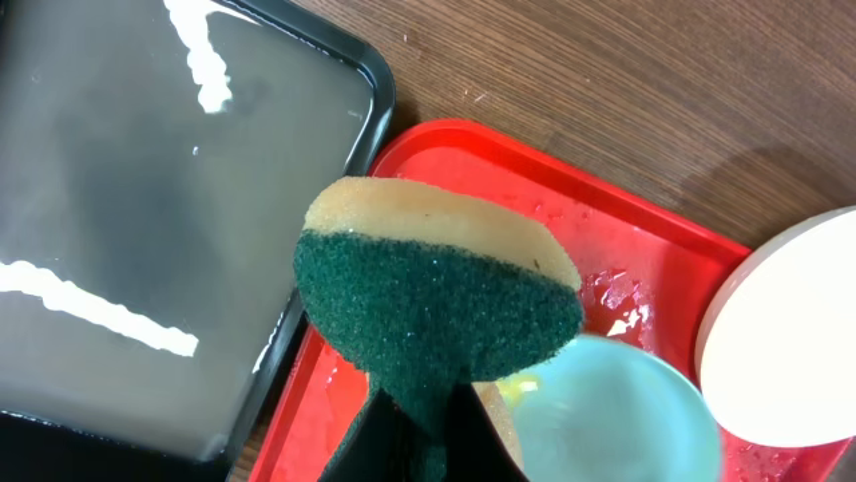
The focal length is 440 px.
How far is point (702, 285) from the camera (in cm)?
29.0
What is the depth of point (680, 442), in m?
0.28
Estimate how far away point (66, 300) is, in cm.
23.2
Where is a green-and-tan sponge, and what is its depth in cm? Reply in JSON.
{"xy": [438, 279], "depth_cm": 8.0}
